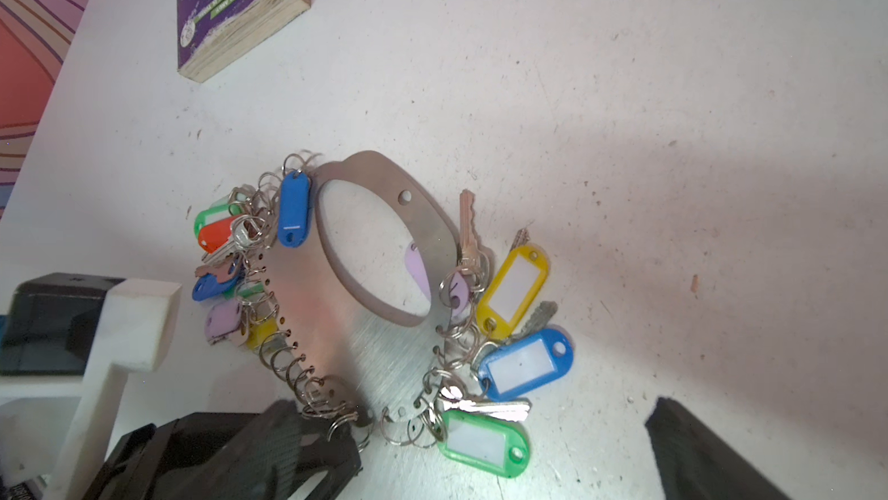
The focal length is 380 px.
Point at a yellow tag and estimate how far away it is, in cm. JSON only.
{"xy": [509, 296], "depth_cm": 19.6}
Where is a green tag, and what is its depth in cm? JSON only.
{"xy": [486, 442], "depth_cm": 18.7}
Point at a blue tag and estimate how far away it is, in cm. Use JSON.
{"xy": [532, 362], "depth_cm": 18.5}
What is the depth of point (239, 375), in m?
0.256
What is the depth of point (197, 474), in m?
0.070
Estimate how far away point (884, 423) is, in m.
0.137
